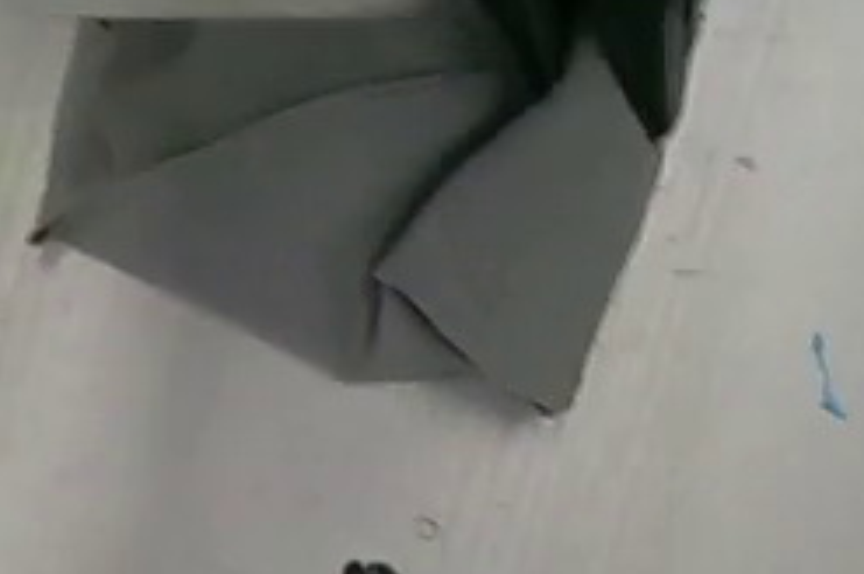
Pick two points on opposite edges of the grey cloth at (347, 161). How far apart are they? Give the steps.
Physical span ≈ 10.7 cm
Edge pixels: (75, 60), (619, 263)
Apparent span = √((619 - 75)² + (263 - 60)²) = 581 px
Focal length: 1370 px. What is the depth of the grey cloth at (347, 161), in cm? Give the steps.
Depth = focal length × physical span / apparent span = 1370 × 10.7 / 581 = 25.2 cm
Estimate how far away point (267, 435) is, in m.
0.248
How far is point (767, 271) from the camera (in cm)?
25.5
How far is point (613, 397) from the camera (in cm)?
25.2
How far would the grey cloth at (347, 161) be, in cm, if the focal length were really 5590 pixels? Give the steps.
Depth = focal length × physical span / apparent span = 5590 × 10.7 / 581 = 102.9 cm
